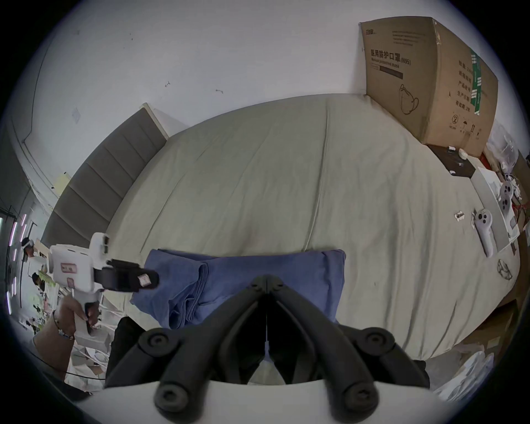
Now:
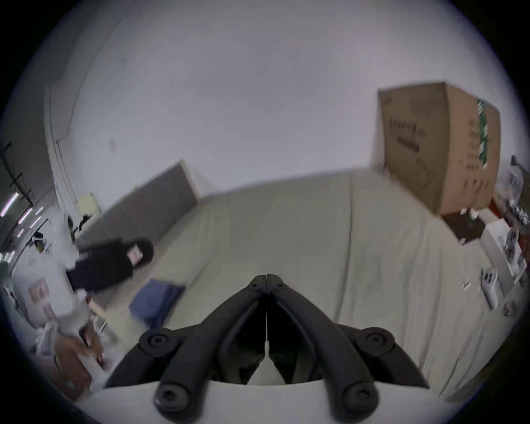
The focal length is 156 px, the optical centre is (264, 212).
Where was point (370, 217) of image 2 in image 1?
[347, 132]
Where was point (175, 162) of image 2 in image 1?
[139, 109]
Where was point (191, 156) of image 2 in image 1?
[156, 97]
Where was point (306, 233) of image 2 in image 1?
[275, 146]
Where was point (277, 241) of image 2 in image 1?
[243, 157]
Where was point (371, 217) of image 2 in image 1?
[348, 132]
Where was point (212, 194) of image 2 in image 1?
[180, 130]
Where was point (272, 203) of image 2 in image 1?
[240, 126]
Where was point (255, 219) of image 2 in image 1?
[222, 142]
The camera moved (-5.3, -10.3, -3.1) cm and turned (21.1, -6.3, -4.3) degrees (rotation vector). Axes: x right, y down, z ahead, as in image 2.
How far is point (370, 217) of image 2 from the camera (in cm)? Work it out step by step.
In image 1: (347, 132)
Lens distortion: too large to triangulate
Estimated depth ≈ 51.9 cm
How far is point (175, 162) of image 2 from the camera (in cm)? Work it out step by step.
In image 1: (139, 109)
Lens distortion: too large to triangulate
Estimated depth ≈ 123.7 cm
